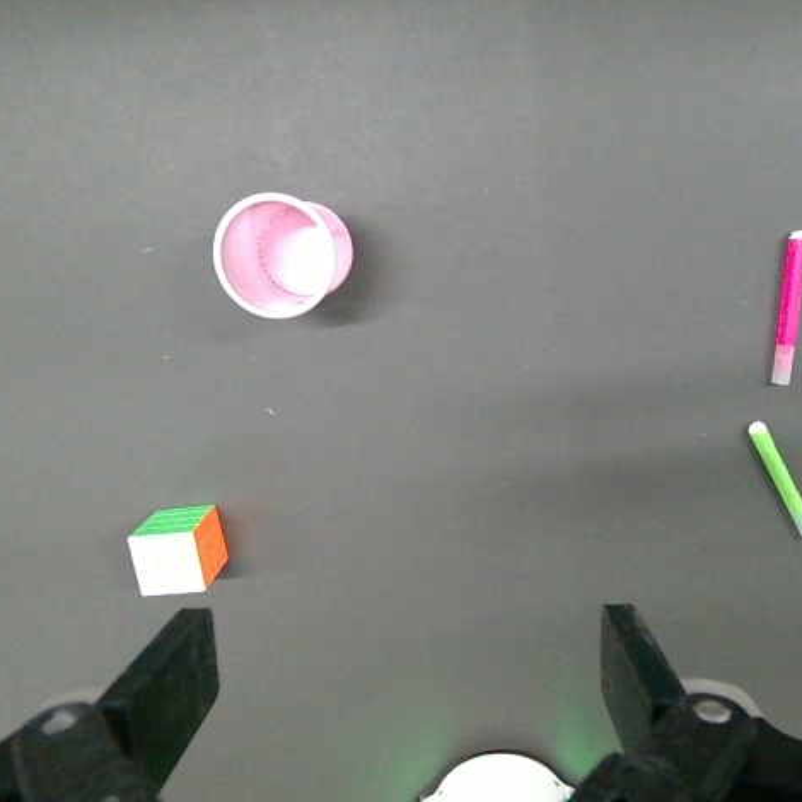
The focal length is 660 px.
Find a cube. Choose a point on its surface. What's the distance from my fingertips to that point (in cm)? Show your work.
Where the fingertips would meet: pixel (410, 649), depth ≈ 16.4 cm
Cube: pixel (176, 550), depth ≈ 59.2 cm
Ahead = object depth - fingertip depth = 59.2 - 16.4 = 42.8 cm
Right of the fingertips ≈ -23.8 cm
Down from the fingertips ≈ 7.3 cm
Total distance = sqrt(ahead^2 + right^2 + down^2) = sqrt(42.8^2 + (-23.8)^2 + 7.3^2) = 49.5 cm
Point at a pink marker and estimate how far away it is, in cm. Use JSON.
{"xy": [792, 308], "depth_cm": 56.8}
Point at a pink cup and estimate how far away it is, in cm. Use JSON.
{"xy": [280, 255], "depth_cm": 56.9}
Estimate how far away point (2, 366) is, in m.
0.608
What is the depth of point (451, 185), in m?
0.557
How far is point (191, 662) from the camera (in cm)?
13.7
